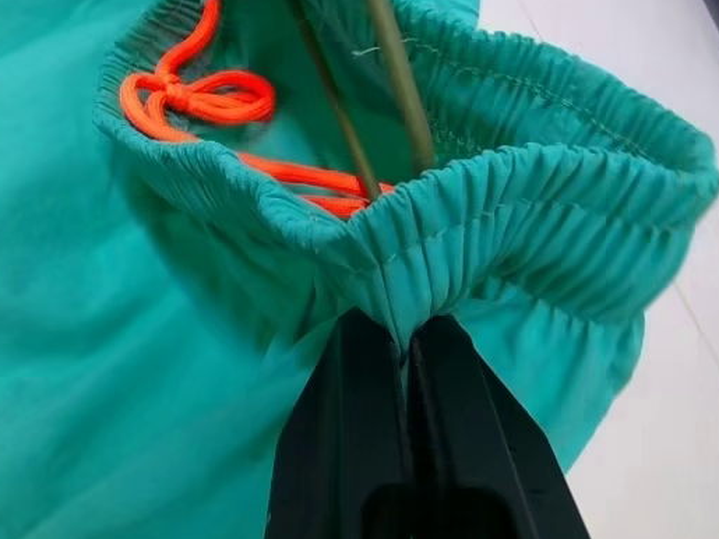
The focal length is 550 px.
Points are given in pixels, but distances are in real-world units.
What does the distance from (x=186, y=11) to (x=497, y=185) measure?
0.127 meters

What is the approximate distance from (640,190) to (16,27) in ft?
0.579

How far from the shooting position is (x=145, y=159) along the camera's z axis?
4.87 inches

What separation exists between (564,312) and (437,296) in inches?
1.54

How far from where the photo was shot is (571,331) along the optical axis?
0.111m

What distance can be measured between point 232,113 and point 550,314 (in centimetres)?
10.1

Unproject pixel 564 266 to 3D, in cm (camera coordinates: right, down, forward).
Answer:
(3.6, -0.1, 10.0)

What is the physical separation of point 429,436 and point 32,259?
11.7cm

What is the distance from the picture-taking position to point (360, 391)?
6.9 cm

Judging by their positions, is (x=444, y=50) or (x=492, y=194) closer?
(x=492, y=194)

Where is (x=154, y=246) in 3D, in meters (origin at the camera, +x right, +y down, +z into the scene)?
(-0.054, -0.006, 0.141)

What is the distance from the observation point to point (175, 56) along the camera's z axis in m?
0.156

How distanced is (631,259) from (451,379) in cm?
4.8

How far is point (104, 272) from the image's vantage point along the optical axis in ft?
0.451

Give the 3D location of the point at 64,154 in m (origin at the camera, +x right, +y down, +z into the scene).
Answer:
(-0.082, -0.032, 0.148)

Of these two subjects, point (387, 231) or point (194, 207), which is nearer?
point (387, 231)

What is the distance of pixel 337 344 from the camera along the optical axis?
74 mm

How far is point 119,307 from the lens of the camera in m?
0.133

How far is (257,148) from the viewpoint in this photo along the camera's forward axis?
0.158 meters

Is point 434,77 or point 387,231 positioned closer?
point 387,231

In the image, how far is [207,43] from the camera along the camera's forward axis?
16.4 centimetres
